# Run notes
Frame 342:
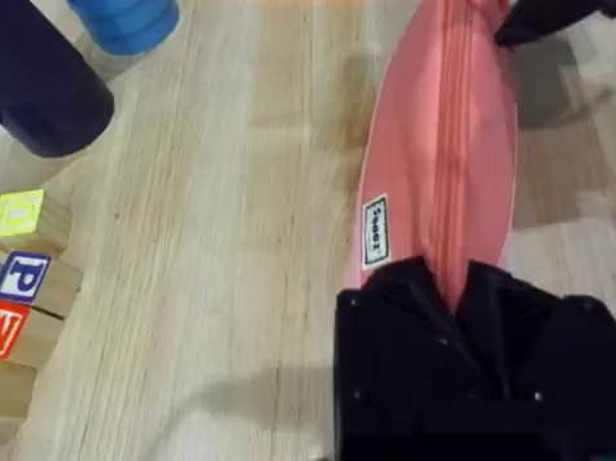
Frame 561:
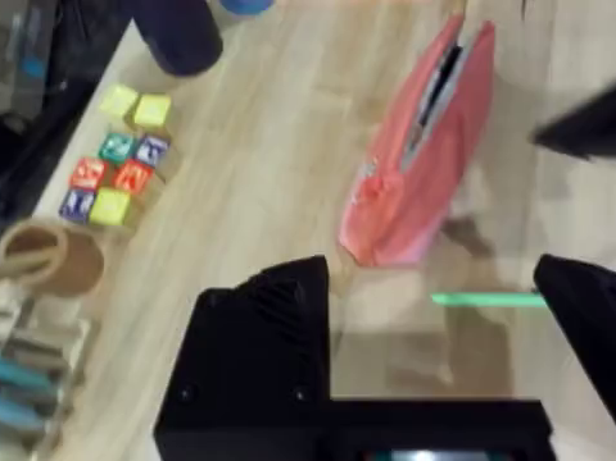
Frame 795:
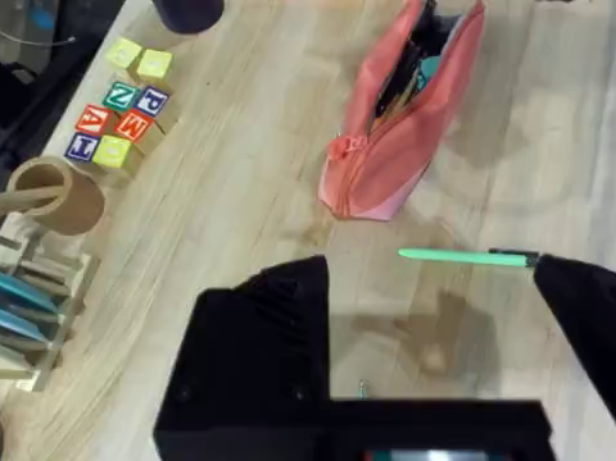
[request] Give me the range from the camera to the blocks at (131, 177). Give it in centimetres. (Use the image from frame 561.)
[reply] 42.9 cm.
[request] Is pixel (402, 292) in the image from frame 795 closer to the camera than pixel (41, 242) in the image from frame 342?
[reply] Nope.
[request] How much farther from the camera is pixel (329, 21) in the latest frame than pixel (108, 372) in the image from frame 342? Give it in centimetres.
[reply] 25.1 cm.
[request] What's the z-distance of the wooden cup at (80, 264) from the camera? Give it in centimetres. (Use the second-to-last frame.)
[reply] 40.0 cm.
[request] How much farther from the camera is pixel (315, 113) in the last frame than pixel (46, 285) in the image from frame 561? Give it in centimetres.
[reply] 10.5 cm.
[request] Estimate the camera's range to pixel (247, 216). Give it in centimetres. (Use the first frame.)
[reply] 30.4 cm.
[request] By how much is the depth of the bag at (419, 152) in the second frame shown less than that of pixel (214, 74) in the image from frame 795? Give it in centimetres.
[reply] 18.1 cm.
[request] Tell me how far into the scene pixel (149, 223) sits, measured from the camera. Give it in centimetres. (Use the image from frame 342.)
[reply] 31.3 cm.
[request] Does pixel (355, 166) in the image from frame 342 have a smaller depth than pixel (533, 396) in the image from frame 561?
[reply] Yep.
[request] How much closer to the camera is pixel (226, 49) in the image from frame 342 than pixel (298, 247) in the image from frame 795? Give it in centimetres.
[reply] 7.2 cm.
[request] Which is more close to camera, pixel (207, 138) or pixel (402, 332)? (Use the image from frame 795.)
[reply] Pixel (402, 332).
